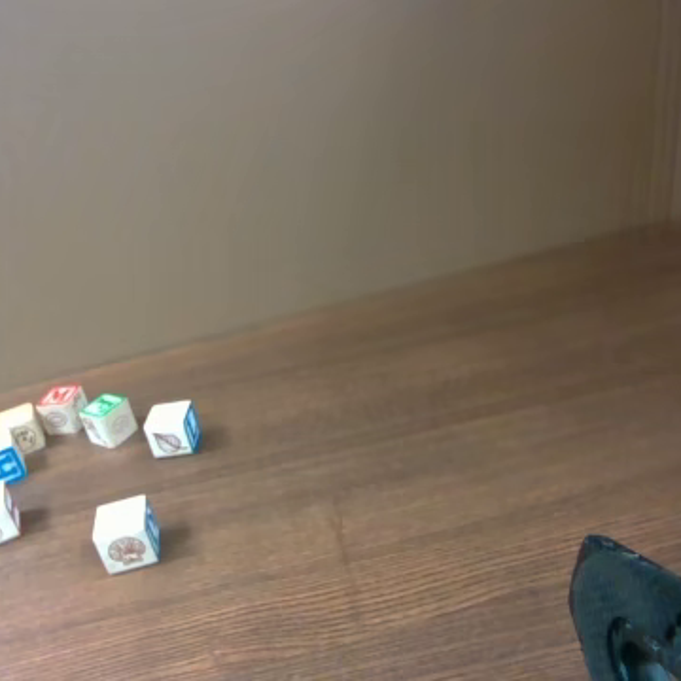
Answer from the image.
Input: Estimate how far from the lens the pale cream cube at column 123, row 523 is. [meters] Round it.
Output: The camera is 0.35 meters from the pale cream cube at column 123, row 523.
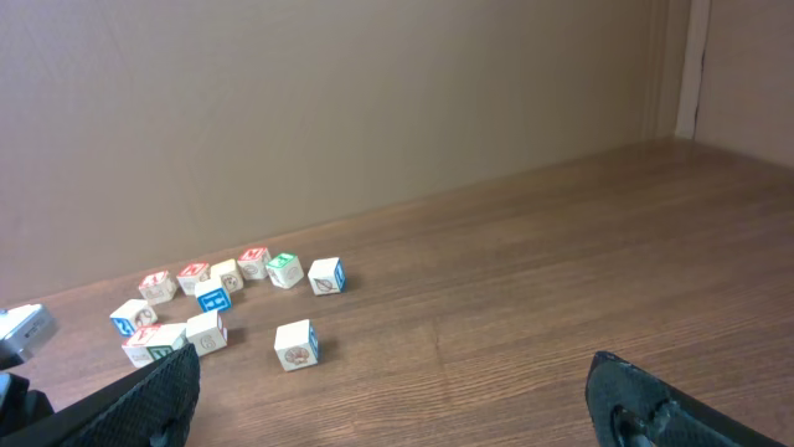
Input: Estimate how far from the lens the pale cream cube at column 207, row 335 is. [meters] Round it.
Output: The camera is 0.40 meters from the pale cream cube at column 207, row 335.
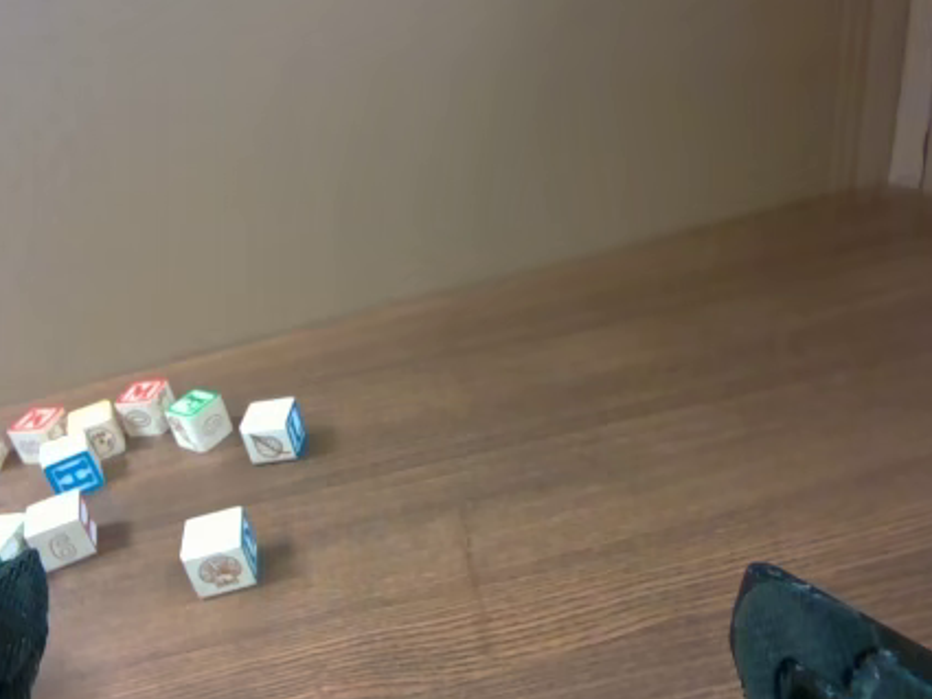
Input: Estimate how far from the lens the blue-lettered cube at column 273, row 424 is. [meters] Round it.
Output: The camera is 0.44 meters from the blue-lettered cube at column 273, row 424.
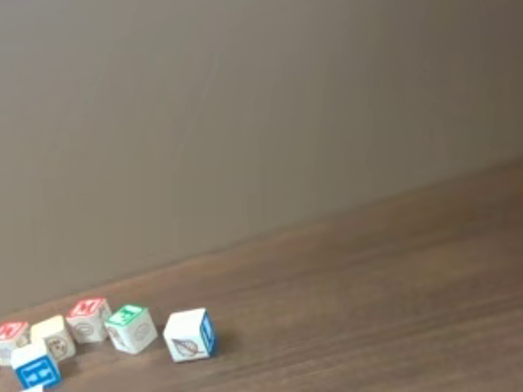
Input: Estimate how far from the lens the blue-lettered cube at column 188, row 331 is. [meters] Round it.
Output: The camera is 0.45 meters from the blue-lettered cube at column 188, row 331.
